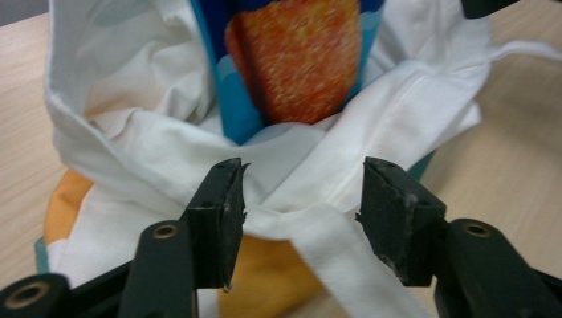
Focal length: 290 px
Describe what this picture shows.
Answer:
A black two-jawed gripper is held over a white cloth bag on a light wood-look surface, with a blue package showing an orange-brown food picture partly inside the bag.
Estimate, in the real 3D scene, the distance from the point near column 298, row 60 to the spot at column 271, row 278. Measure in cm. A rough figure will do.
Answer:
10
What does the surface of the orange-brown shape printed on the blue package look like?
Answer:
Speckled and grainy
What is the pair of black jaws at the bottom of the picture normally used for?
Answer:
Gripping and picking things up
